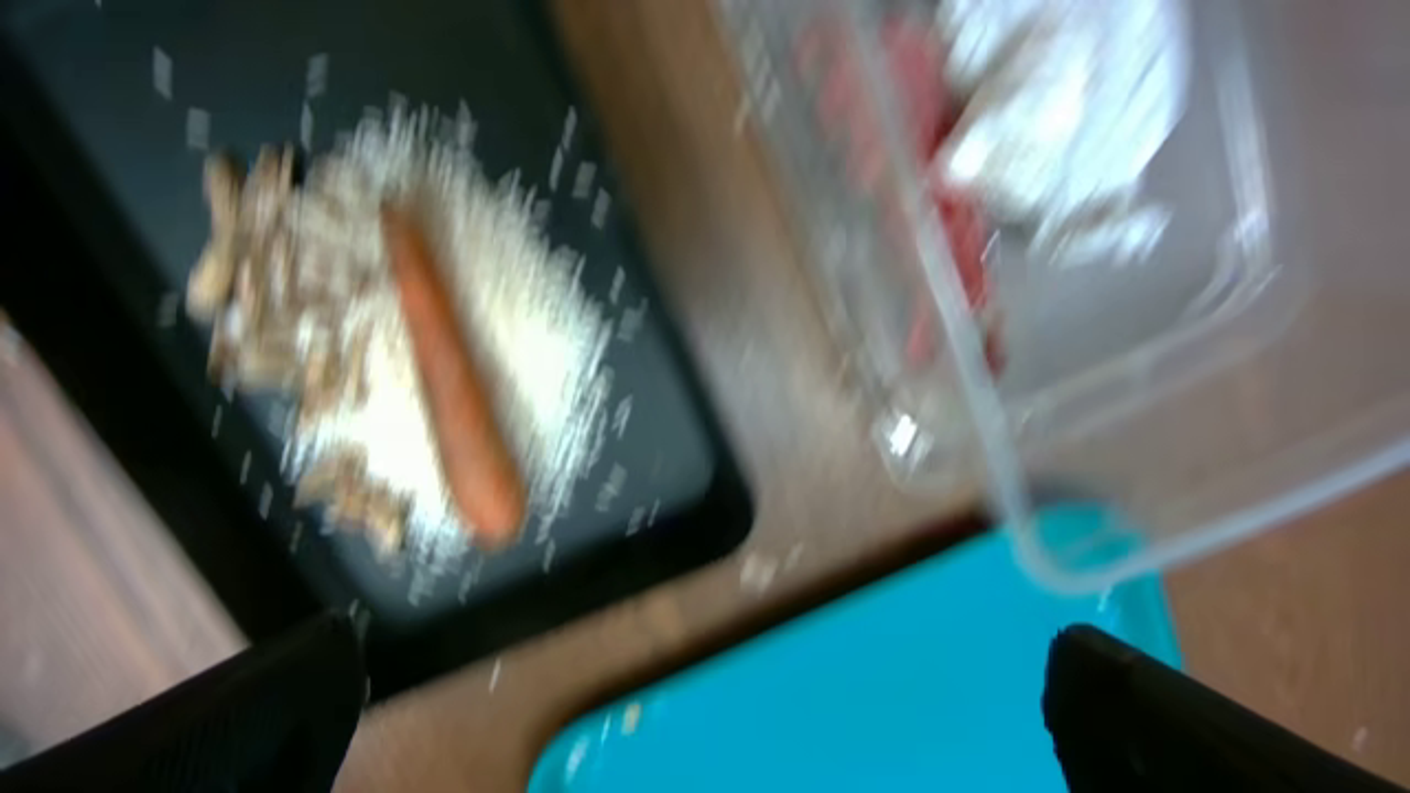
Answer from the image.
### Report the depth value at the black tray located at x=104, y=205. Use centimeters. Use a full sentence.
The depth of the black tray located at x=104, y=205 is 23.8 centimeters.

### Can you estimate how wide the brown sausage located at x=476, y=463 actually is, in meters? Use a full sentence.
For the brown sausage located at x=476, y=463, the width is 0.018 meters.

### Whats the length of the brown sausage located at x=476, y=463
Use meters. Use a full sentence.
Tip to tip, the brown sausage located at x=476, y=463 measures about 0.124 meters.

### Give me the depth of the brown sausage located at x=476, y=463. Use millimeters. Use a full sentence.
From where the picture was taken, the brown sausage located at x=476, y=463 is about 251 millimeters away.

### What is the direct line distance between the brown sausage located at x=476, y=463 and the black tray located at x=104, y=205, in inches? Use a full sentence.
The 3D distance between the brown sausage located at x=476, y=463 and the black tray located at x=104, y=205 comes to 5.9 inches.

